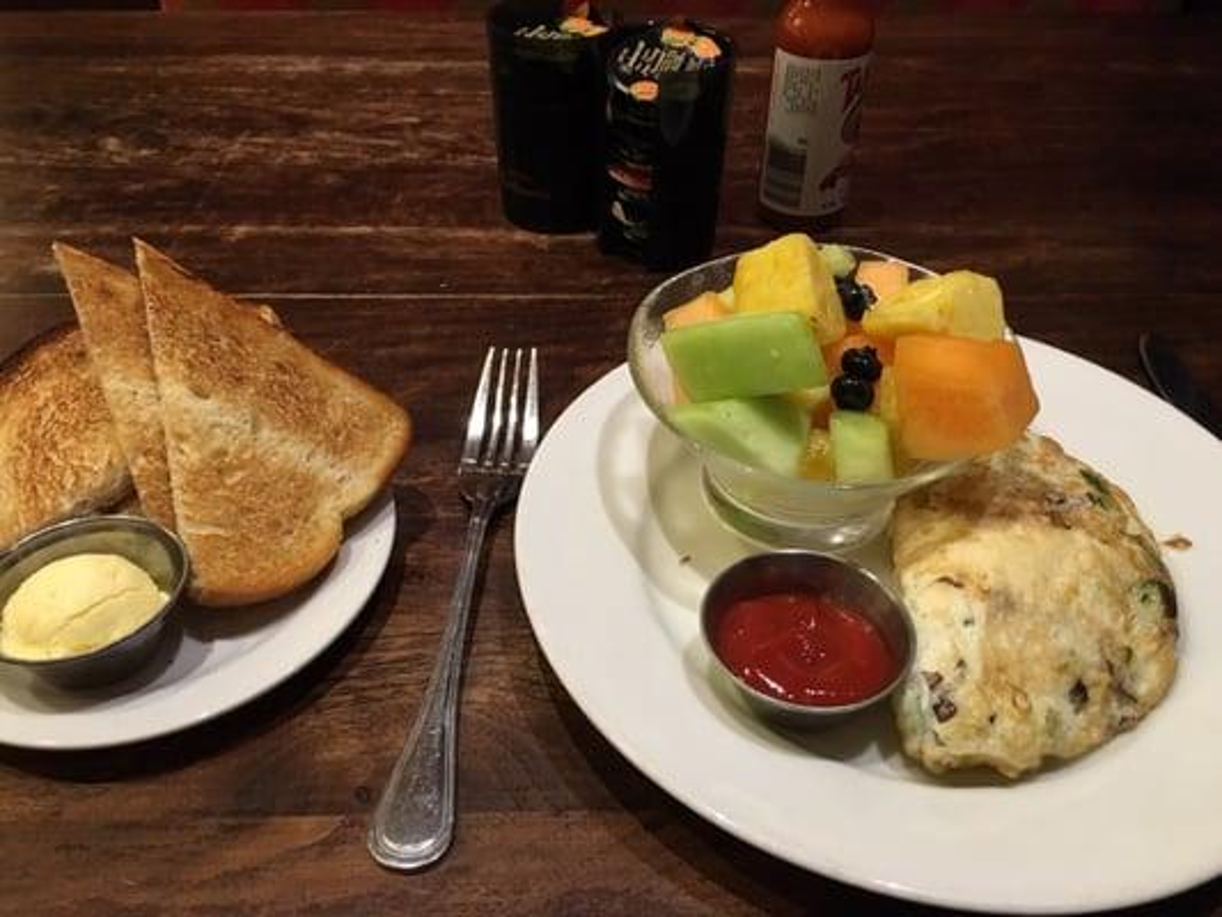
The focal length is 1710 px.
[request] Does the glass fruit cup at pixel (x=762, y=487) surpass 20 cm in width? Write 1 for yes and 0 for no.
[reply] 0
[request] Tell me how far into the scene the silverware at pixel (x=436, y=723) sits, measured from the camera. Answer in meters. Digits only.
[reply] 0.486
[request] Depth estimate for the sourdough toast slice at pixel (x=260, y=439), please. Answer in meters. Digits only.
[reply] 0.530
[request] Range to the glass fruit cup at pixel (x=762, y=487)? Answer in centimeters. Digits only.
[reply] 52.6
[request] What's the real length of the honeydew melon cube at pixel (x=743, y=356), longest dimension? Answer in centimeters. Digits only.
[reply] 4.5
